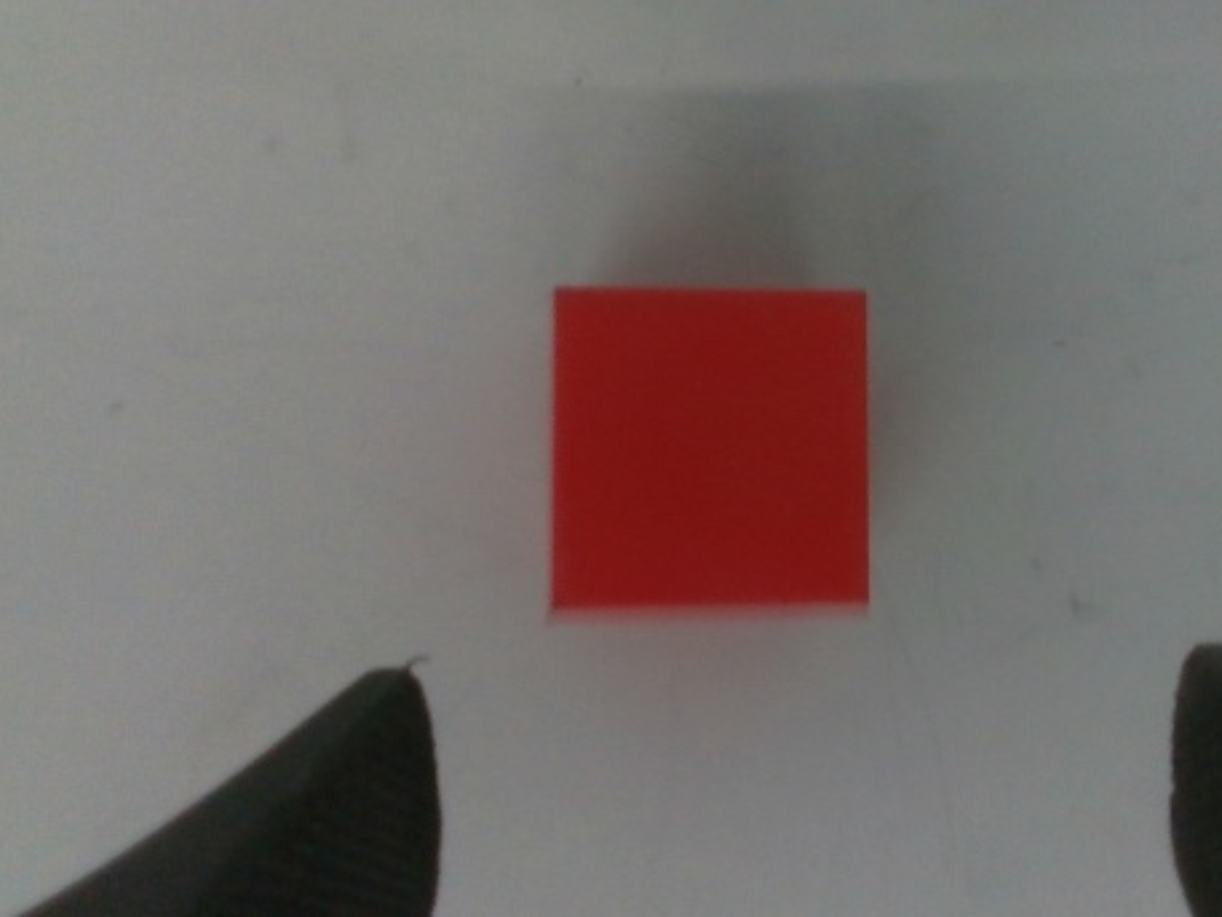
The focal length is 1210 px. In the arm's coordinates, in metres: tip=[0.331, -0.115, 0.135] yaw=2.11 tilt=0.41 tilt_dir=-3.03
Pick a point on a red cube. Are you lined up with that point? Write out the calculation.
Red cube: pixel (707, 466)
Where the gripper would land: (681, 602)
Gap right in the image ≈ 0.000 m
Gap up in the image ≈ 0.027 m
Image right, in the arm's axes = (cos(yaw), sin(yaw)) = (cos(2.11), sin(2.11)) = (-0.513, 0.858)
Image up, in the arm's axes = (-sin(yaw), cos(yaw)) = (-0.858, -0.513)
Move = gap right × image right + gap up × image up = 0.000 × (-0.513, 0.858) + 0.027 × (-0.858, -0.513) = (-0.023, -0.014) m
Target = tip + move = (0.331, -0.115) + (-0.023, -0.014) = (0.308, -0.129) m
Length of the move = √((-0.023)² + (-0.014)²) = 0.027 m
Lined up (within 0.02 m)? 0.027 ≥ 0.02, so no
